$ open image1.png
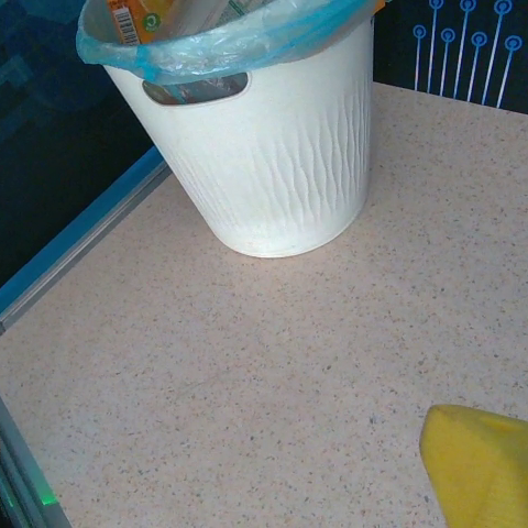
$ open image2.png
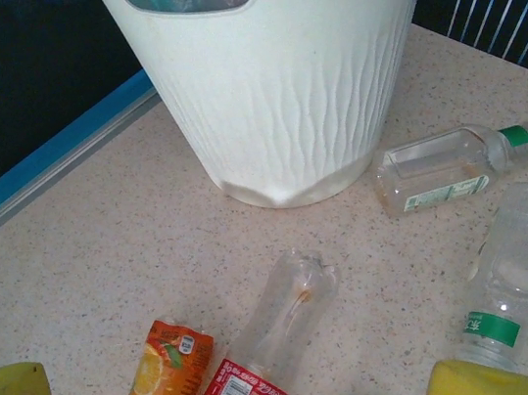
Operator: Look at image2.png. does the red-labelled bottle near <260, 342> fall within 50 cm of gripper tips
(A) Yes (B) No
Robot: (A) Yes
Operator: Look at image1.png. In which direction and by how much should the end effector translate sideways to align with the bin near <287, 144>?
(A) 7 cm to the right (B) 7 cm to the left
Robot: (A) 7 cm to the right
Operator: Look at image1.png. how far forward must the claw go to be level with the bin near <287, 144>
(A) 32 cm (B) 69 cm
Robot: (A) 32 cm
